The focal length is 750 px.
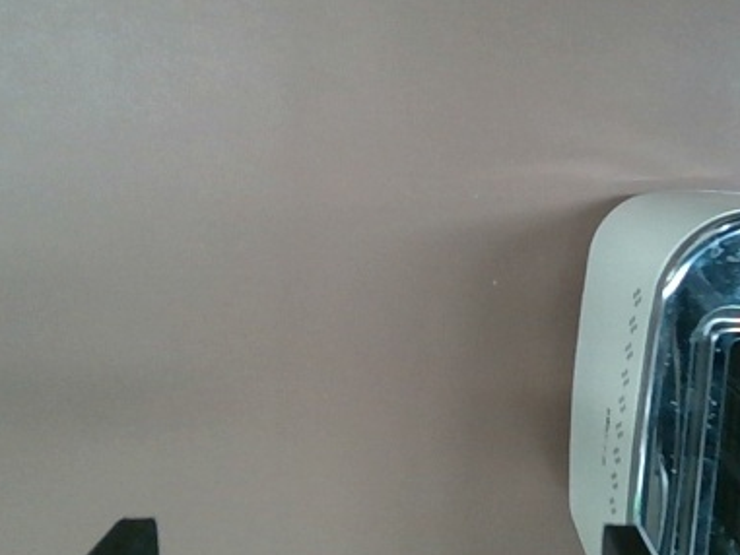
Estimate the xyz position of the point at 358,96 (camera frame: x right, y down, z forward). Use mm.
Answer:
(-7, -117, 486)

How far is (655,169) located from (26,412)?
18.07 inches

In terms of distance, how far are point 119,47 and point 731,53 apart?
0.394m

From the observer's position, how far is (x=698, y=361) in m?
0.314

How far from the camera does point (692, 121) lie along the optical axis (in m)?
0.470

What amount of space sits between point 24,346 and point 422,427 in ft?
0.911

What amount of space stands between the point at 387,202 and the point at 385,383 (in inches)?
4.84

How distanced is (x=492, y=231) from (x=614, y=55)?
5.43 inches

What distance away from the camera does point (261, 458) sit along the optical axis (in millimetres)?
532

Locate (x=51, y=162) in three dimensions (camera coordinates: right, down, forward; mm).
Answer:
(-208, -76, 511)

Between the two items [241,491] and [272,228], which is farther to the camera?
[241,491]

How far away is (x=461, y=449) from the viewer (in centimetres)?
51.9

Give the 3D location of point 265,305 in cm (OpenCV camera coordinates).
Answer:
(-7.0, 1.9, 51.4)

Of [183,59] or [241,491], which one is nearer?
[183,59]

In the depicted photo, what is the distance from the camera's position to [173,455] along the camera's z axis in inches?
21.15

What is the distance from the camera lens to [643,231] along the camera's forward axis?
0.370 metres

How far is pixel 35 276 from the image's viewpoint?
0.525 meters

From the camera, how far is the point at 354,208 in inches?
19.63

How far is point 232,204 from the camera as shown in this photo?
50.5 centimetres

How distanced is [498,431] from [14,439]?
1.105 feet

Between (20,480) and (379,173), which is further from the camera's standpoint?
(20,480)
